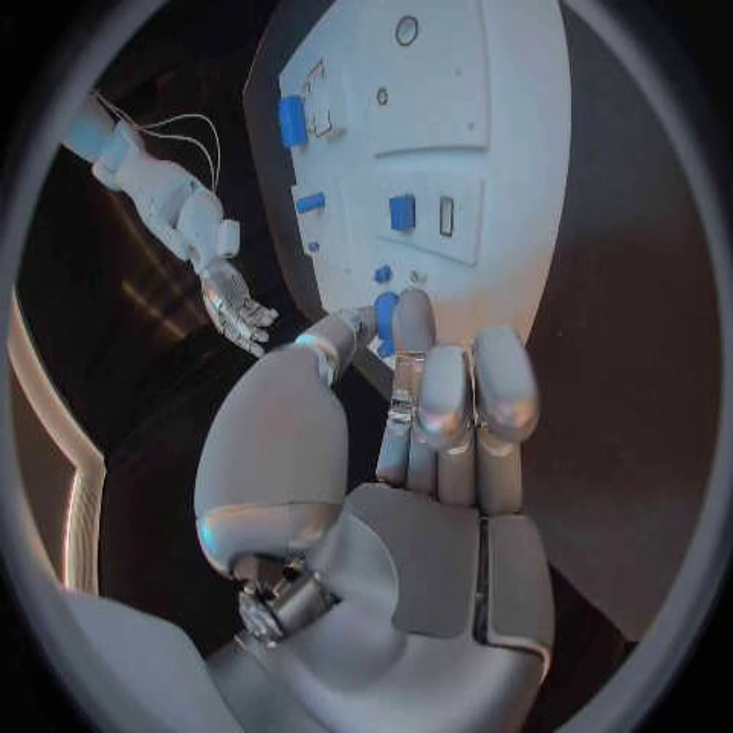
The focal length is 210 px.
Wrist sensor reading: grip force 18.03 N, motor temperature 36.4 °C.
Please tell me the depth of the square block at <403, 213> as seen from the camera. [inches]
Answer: 5.8
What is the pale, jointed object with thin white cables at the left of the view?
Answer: It is a robotic arm with a hand at its end.
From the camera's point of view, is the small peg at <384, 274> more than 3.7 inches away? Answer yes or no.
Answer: yes
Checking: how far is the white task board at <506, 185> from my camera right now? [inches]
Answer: 3.8
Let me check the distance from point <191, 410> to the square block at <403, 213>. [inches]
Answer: 50.8
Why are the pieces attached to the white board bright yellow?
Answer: The pieces on the white board are not yellow; they are blue.
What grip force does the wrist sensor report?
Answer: 18.03 N
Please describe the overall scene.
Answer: A grey robotic hand in the foreground reaches towards a white board fitted with several blue pieces and shaped openings. A second robotic arm and hand are visible to the left. The surroundings are dark, and the view is enclosed by a circular lens border.
